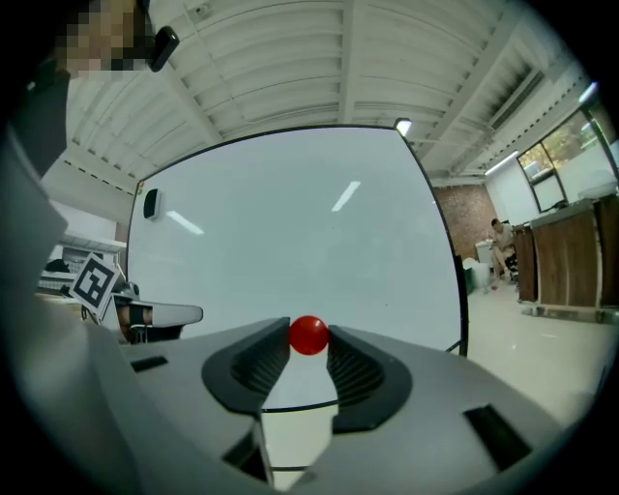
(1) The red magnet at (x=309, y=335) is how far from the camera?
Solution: Seen from the camera, the red magnet at (x=309, y=335) lies at a depth of 9.9 cm.
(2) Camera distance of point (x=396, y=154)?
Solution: From where the picture was taken, point (x=396, y=154) is about 46.0 cm away.
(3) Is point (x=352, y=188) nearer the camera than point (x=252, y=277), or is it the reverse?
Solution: For point (x=352, y=188) versus point (x=252, y=277), closer to the camera is point (x=252, y=277).
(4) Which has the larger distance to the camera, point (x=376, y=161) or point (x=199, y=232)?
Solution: In this photo, of point (x=376, y=161) and point (x=199, y=232), the more distant one is point (x=376, y=161).
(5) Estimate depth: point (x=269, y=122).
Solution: The camera's distance to point (x=269, y=122) comes out to 140.5 cm.
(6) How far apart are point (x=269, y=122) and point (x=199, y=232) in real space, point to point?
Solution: As the crow flies, point (x=269, y=122) to point (x=199, y=232) is 176.5 cm.
